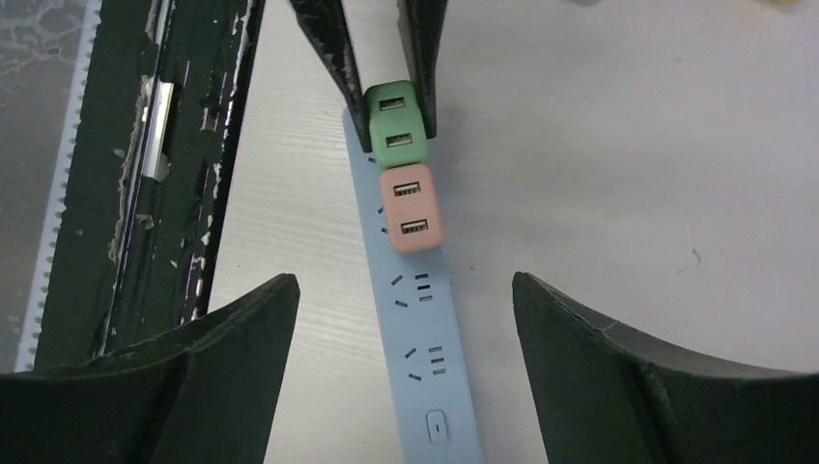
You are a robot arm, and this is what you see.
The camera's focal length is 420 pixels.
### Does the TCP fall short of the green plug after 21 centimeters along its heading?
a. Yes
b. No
b. No

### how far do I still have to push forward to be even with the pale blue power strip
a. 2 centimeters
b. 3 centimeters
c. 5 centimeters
c. 5 centimeters

